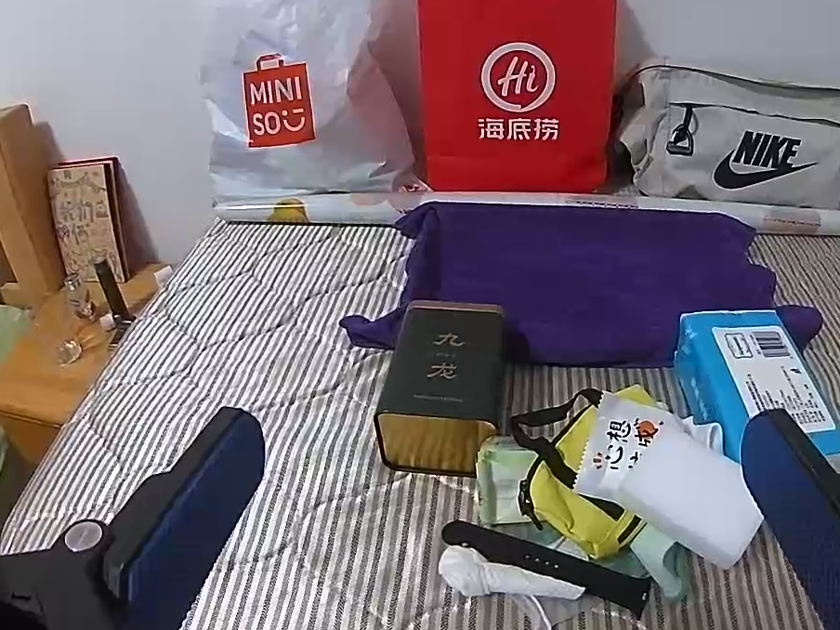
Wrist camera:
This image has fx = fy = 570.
(1) Rotate the picture 270 degrees clockwise. Does the yellow pouch end up below or above the blue tissue pack seen at <756, 376>?
Solution: below
(2) If the paper roll were in the middle of the frame, which direction, left or right, would the camera turn to put the green pack seen at <501, 469> there instead?
Solution: left
(3) At a constant speed, which of the paper roll or the yellow pouch would the camera reach later if heading straight for it?
Solution: the paper roll
(4) To bring the camera into contact with one of the blue tissue pack seen at <756, 376> or the paper roll, which needs less travel?
Solution: the blue tissue pack
(5) Suppose another picture is butted against this photo's right edge. Is the grey Nike bag seen at <747, 153> nearer that shared border than the opposite edge?
Solution: yes
